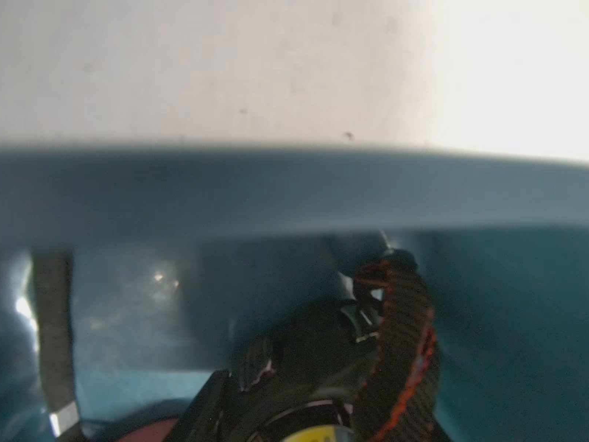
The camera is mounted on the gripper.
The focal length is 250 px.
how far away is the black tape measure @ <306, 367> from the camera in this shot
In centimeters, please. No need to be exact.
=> 7 centimeters
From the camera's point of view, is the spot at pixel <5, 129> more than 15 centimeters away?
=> No
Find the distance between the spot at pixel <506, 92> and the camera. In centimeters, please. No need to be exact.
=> 10 centimeters
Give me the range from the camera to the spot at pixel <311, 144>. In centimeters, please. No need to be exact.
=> 9 centimeters
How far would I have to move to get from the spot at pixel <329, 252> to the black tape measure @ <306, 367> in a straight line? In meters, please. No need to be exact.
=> 0.04 meters
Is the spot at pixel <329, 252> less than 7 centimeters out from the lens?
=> No
